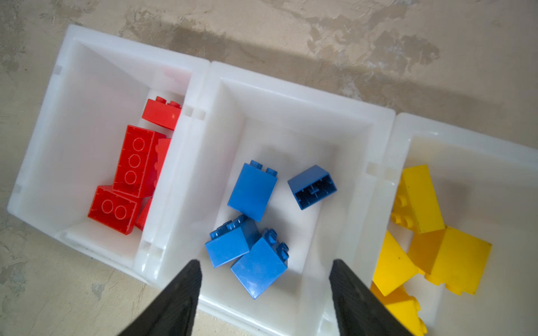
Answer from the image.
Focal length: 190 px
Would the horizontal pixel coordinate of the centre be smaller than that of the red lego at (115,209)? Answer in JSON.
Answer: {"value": "no"}
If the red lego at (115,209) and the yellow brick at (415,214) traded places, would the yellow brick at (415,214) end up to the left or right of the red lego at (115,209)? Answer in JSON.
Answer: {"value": "left"}
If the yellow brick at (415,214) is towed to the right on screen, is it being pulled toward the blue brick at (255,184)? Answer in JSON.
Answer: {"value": "no"}
